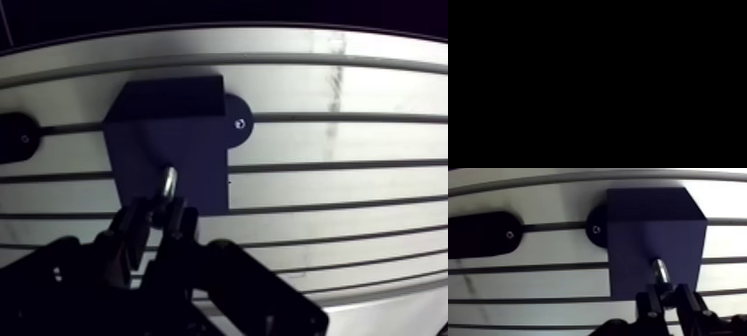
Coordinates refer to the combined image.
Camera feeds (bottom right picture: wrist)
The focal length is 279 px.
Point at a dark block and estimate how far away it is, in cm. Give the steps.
Position in the image: (653, 223)
Edge pixels: (606, 244), (703, 242)
Apparent size = √((703 - 606)² + (244 - 242)²) = 97 px
True size ≈ 7.4 cm
Depth = focal length · true size / apparent size = 279 · 7.4 / 97 = 21.3 cm
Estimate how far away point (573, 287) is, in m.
0.319
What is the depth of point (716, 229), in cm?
27.8
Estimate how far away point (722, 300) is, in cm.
34.1
